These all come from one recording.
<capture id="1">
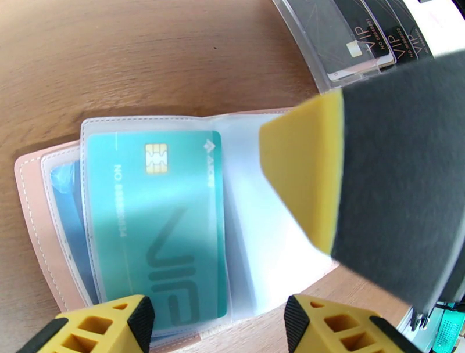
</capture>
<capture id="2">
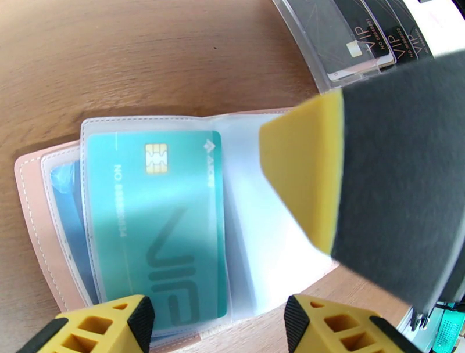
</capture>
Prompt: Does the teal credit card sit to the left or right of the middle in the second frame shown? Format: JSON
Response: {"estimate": "left"}

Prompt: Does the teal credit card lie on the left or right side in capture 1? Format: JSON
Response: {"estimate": "left"}

